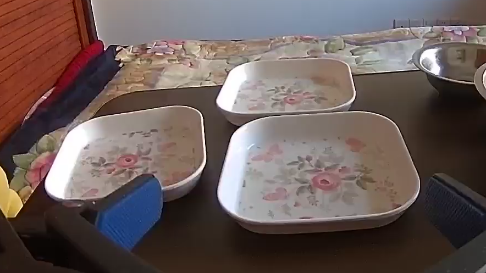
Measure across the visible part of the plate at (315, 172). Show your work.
Actual size ~ 15.1 cm
Opposite edges: (220, 178), (414, 167)
Size in pixels = sqrt((414 - 220)**2 + (178 - 167)**2) = 194 px
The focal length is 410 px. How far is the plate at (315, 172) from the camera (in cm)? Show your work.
Distance from the camera = focal length * actual size / size in pixels = 410 * 15.1 / 194 = 31.9 cm
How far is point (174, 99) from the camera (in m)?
0.497
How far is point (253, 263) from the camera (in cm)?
25.1
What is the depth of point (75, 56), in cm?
120.4
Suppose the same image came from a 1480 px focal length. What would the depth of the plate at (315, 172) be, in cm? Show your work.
Distance from the camera = focal length * actual size / size in pixels = 1480 * 15.1 / 194 = 115.2 cm
